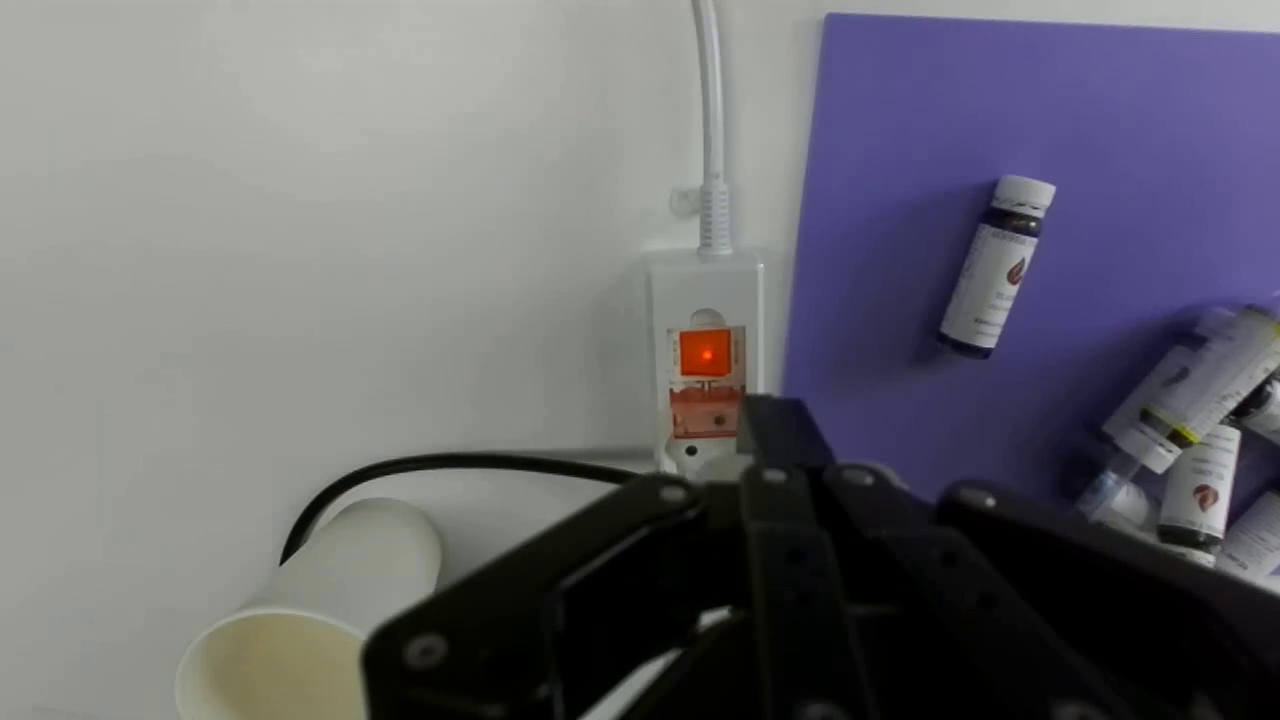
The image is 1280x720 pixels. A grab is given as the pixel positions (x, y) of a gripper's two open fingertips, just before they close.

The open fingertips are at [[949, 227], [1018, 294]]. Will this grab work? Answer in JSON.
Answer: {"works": true}

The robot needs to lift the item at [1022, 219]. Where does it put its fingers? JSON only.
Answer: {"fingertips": [[938, 253], [1028, 276]]}

